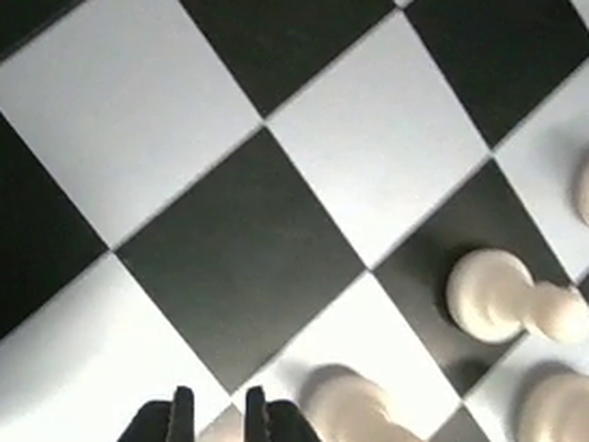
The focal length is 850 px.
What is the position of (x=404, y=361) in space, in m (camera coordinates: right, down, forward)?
(0.018, 0.024, 0.150)

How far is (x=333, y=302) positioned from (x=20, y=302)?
0.167 feet

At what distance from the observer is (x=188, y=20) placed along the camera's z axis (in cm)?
12.7

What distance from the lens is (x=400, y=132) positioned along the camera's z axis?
145 millimetres

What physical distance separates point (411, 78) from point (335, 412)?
5.7 centimetres

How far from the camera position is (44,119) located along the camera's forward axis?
120 millimetres

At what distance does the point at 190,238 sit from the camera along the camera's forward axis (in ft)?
0.431

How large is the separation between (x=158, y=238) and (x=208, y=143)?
0.054 ft

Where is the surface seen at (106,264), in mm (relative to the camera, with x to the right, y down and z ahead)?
(-28, 6, 126)

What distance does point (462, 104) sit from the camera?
0.150 meters

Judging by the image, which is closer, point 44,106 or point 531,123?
point 44,106

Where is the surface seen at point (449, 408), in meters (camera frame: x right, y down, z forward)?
(0.027, 0.033, 0.155)

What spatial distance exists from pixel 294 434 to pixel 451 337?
7.7cm

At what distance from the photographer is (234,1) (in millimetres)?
130

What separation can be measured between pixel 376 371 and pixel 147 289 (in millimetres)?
43

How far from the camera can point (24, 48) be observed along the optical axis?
0.385ft

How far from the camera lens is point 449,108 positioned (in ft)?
0.488

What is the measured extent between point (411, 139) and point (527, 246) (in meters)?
0.032

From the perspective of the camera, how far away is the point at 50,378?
12.4 centimetres

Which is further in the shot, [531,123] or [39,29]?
[531,123]

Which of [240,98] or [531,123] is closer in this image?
[240,98]
